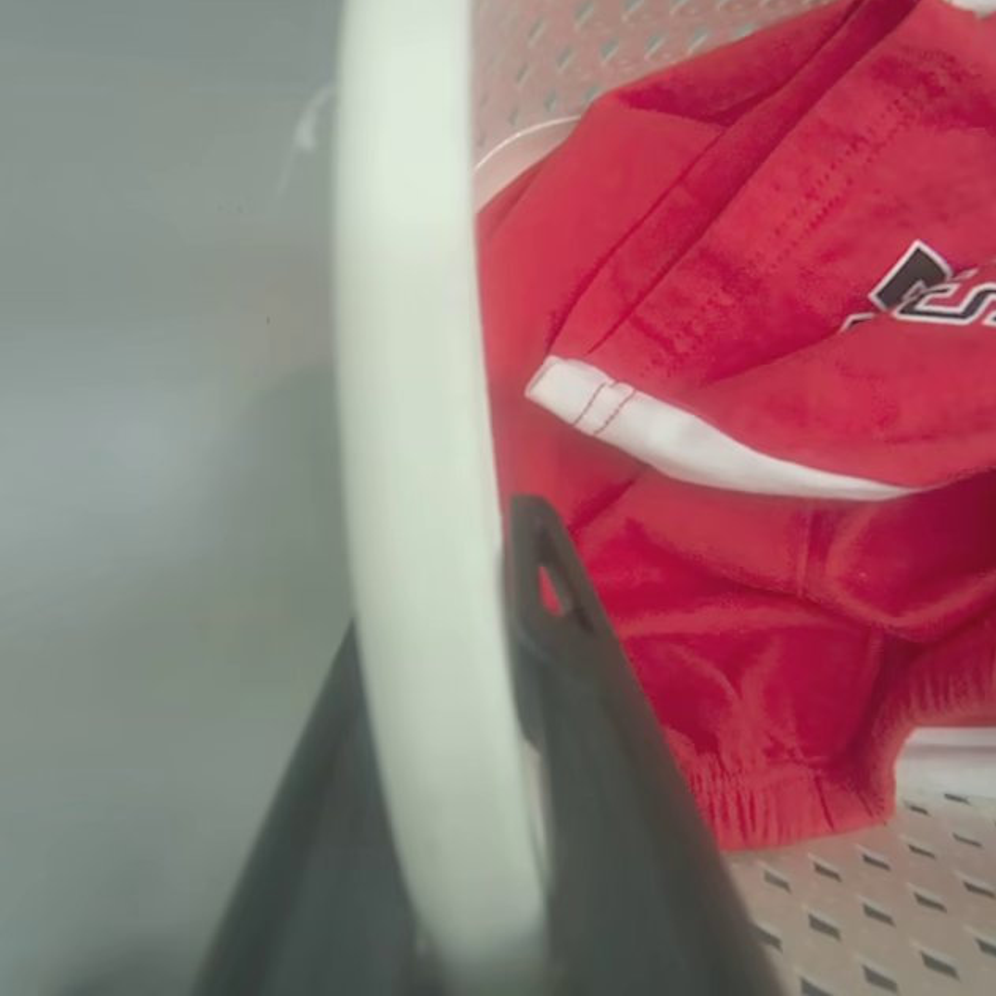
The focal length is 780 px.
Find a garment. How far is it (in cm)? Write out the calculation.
Location: (952, 496)
Edges: (991, 18), (991, 723)
Span in the image = 723 - 18 = 705 px
True span ~ 15.5 cm
Distance = focal length * true span / span in the image = 780 * 15.5 / 705 = 17.1 cm
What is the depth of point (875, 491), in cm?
17.5
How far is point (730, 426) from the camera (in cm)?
18.0
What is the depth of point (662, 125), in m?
0.203
